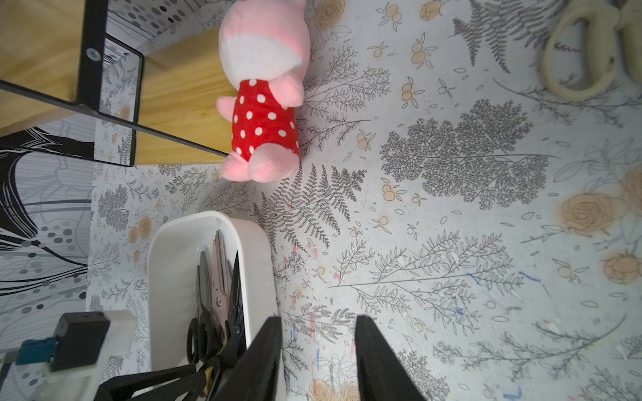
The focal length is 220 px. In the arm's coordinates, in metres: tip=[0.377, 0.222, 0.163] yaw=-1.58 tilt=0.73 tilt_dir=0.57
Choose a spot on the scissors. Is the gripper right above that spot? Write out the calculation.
Scissors: at (204, 337)
Where the gripper would land: (384, 273)
Offset right in the image: about -0.229 m
Offset up in the image: about -0.091 m
Image right, in the arm's axes = (cos(yaw), sin(yaw)) = (cos(-1.58), sin(-1.58)) = (-0.009, -1.000)
Image up, in the arm's axes = (-sin(yaw), cos(yaw)) = (1.000, -0.009)
Move = offset right * image right + offset up * image up = -0.229 * (-0.009, -1.000) + (-0.091) * (1.000, -0.009) = (-0.089, 0.230) m
Target = tip + move = (0.377, 0.222) + (-0.089, 0.230) = (0.288, 0.452) m
Distance to move = sqrt((-0.089)^2 + 0.230^2) = 0.247 m
Lined up (within 0.02 m)? 0.247 >= 0.02, so no
